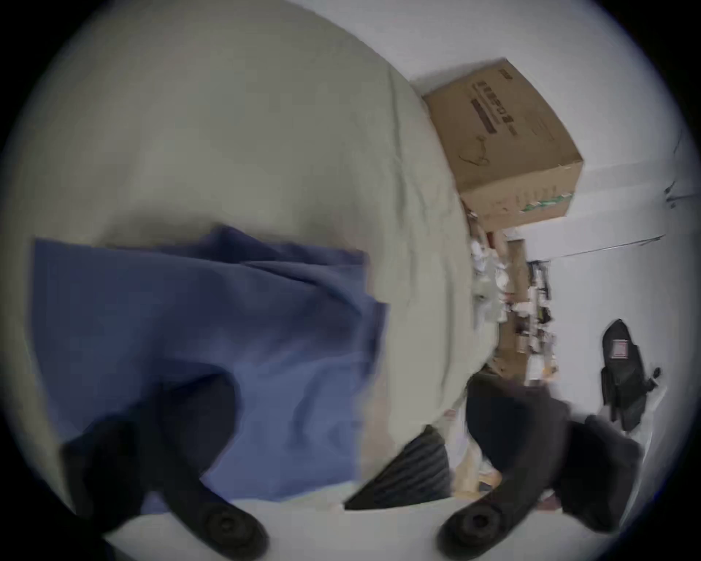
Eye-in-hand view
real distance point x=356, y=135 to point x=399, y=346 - 11.0 inches
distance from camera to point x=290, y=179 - 6.2 inches
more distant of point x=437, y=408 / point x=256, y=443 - point x=437, y=408
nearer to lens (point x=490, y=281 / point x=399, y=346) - point x=399, y=346
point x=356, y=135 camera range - 9.1 inches
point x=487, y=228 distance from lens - 35.5 inches
